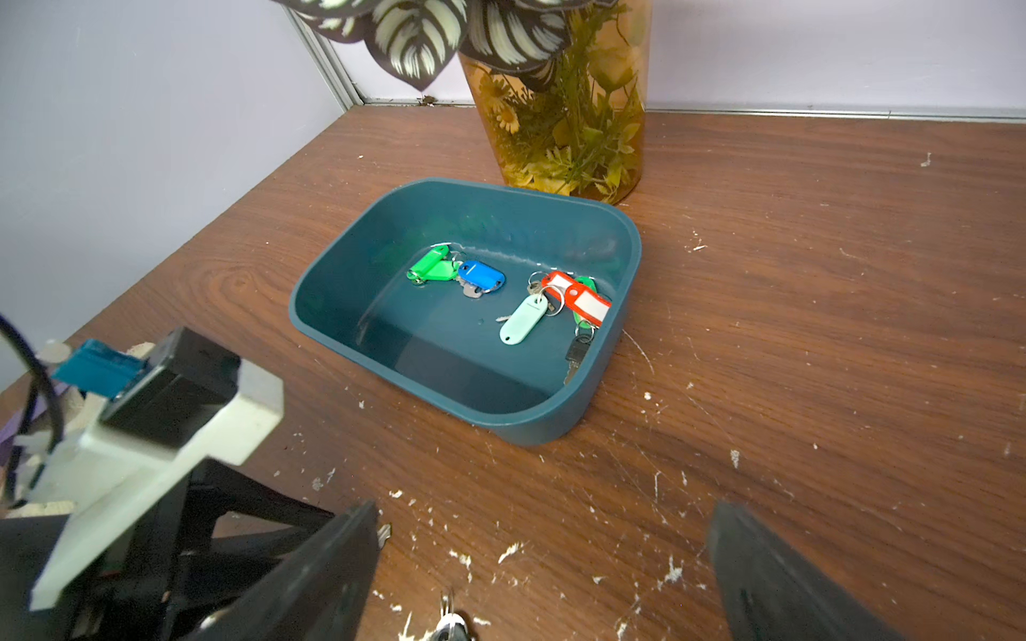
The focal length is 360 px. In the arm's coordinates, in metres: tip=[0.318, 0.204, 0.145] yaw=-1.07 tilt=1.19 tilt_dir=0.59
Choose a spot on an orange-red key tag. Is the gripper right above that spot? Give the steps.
Orange-red key tag: pixel (582, 303)
Going straight down, the gripper lands at: (585, 591)
Gap right in the image ~ 0.019 m
Gap up in the image ~ 0.173 m
Image right, in the arm's axes = (cos(yaw), sin(yaw)) = (cos(-1.07), sin(-1.07)) = (0.480, -0.877)
Image up, in the arm's axes = (-sin(yaw), cos(yaw)) = (0.877, 0.480)
Move = gap right * image right + gap up * image up = 0.019 * (0.480, -0.877) + 0.173 * (0.877, 0.480) = (0.161, 0.066) m
New position = tip + move = (0.318, 0.204) + (0.161, 0.066) = (0.479, 0.270) m
Length of the move = sqrt(0.161**2 + 0.066**2) = 0.174 m
Lined up (within 0.02 m)? 0.174 >= 0.02, so no
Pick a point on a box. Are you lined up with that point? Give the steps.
Box: pixel (523, 427)
Going straight down, the gripper lands at: (585, 591)
Gap right in the image ~ -0.019 m
Gap up in the image ~ 0.059 m
Image right, in the arm's axes = (cos(yaw), sin(yaw)) = (cos(-1.07), sin(-1.07)) = (0.480, -0.877)
Image up, in the arm's axes = (-sin(yaw), cos(yaw)) = (0.877, 0.480)
Move = gap right * image right + gap up * image up = -0.019 * (0.480, -0.877) + 0.059 * (0.877, 0.480) = (0.043, 0.045) m
New position = tip + move = (0.318, 0.204) + (0.043, 0.045) = (0.361, 0.249) m
Length of the move = sqrt(0.043**2 + 0.045**2) = 0.062 m
Lined up (within 0.02 m)? 0.062 >= 0.02, so no
